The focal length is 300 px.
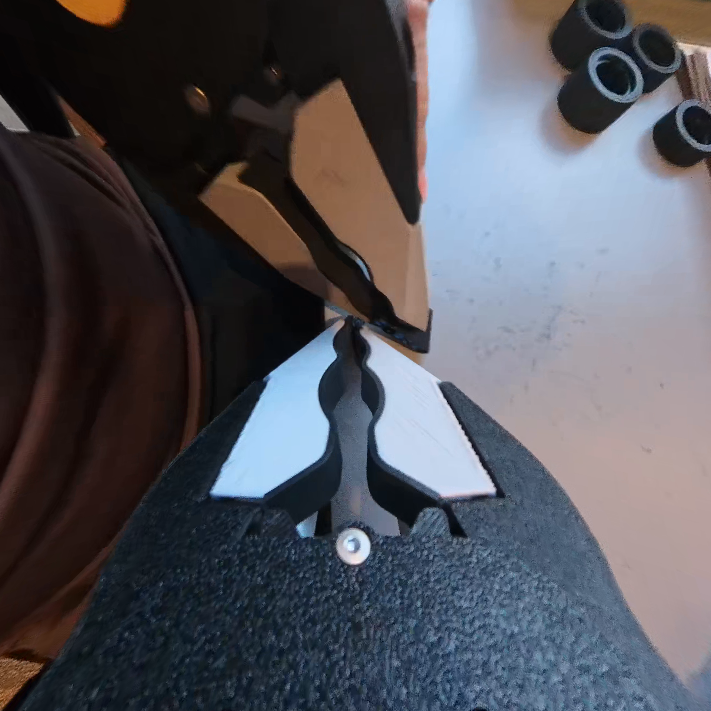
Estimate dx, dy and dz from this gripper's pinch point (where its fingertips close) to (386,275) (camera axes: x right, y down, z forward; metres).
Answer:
(0.012, -0.016, -0.043)

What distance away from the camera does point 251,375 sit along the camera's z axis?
23.1cm

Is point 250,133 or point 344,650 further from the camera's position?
point 250,133

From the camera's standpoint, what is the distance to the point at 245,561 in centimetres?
4.9

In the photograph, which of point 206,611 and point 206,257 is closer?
point 206,611

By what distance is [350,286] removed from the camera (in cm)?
12.6

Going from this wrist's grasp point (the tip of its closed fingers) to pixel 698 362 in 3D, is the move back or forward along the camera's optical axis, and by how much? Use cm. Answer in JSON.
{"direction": "forward", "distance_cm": 4.3}

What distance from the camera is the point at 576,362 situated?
0.180 m

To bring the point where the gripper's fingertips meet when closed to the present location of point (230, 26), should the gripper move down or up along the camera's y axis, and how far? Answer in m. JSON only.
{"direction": "up", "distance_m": 0.051}

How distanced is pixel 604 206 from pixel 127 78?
26.1 cm

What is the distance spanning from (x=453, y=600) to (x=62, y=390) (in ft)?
0.566

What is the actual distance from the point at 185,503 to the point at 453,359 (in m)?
0.142

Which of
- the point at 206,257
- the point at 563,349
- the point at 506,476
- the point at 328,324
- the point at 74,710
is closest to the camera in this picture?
the point at 74,710

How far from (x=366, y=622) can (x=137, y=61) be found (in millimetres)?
121

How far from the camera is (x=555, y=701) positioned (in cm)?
3.7

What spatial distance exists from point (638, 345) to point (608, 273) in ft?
0.164

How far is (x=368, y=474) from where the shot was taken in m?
0.080

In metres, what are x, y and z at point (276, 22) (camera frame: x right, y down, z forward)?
(-0.016, -0.067, 0.060)

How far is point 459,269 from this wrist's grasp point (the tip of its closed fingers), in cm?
7.6

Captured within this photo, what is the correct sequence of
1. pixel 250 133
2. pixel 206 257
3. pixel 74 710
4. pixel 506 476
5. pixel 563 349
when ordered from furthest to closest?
pixel 206 257
pixel 563 349
pixel 250 133
pixel 506 476
pixel 74 710

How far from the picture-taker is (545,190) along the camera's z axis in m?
0.196

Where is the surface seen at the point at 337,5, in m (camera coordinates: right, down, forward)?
(-0.003, -0.066, 0.056)

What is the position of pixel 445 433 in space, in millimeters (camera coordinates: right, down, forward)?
(24, 20, 78)

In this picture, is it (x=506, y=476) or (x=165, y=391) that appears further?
(x=165, y=391)

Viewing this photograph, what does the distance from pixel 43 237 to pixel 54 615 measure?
220 mm

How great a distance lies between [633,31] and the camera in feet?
0.694

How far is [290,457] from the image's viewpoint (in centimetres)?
7.2
